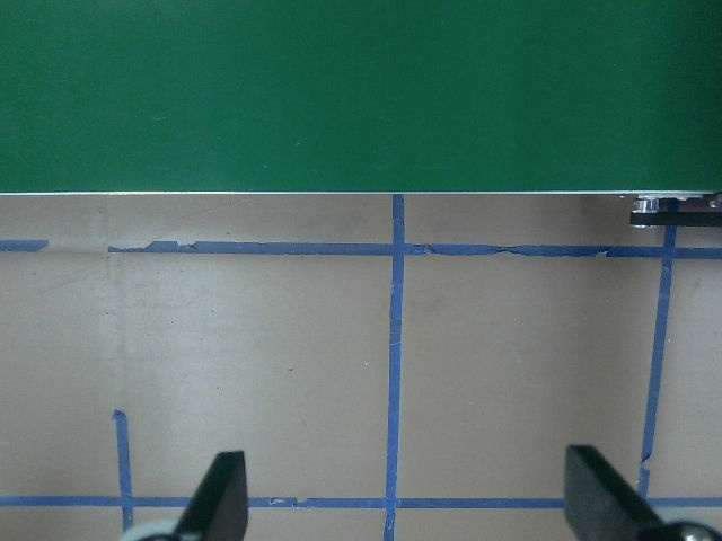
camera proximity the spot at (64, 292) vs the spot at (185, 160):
the spot at (185, 160)
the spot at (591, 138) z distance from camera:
37.2 cm
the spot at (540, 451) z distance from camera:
48.4 cm
